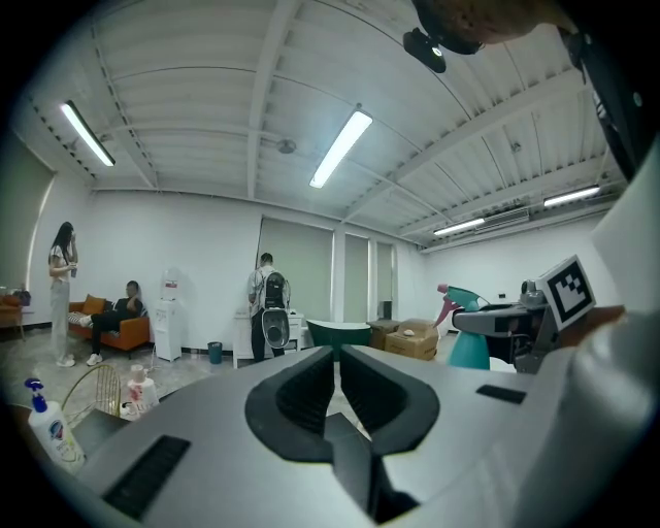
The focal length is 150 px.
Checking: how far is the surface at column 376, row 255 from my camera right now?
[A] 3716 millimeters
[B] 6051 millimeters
A
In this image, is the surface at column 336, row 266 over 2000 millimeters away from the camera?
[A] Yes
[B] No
A
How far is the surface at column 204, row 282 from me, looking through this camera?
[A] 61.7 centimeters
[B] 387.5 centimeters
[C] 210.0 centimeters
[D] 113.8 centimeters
C
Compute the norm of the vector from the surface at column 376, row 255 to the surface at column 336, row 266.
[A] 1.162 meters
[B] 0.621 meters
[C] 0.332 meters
A
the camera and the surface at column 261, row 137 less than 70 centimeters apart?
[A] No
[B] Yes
A
